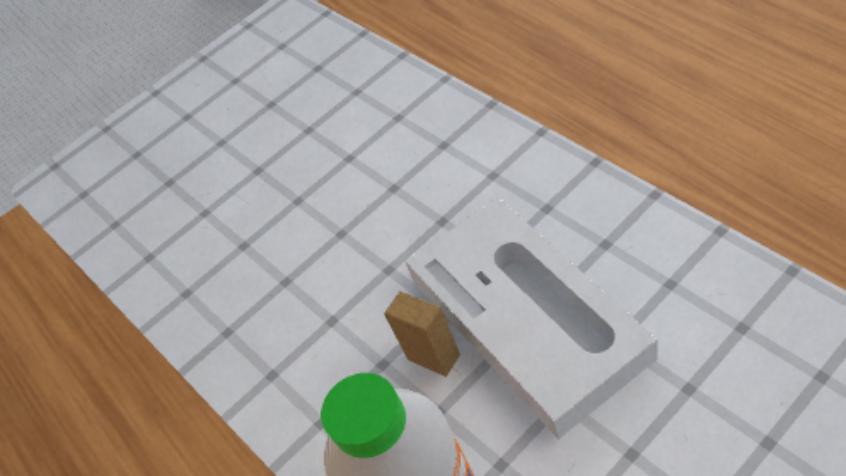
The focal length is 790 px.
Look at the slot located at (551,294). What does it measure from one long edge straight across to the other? 20 millimetres
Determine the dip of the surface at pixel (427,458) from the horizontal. 60 deg
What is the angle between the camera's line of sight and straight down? 41 deg
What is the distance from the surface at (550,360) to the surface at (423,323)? 69 millimetres
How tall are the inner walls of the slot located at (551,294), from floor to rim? 20 millimetres
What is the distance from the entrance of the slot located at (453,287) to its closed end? 4 millimetres
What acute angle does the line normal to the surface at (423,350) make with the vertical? 90 deg
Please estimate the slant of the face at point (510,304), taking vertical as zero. 90 deg
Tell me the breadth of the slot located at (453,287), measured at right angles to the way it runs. 8 millimetres
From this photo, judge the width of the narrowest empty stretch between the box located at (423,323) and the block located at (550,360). 9 millimetres
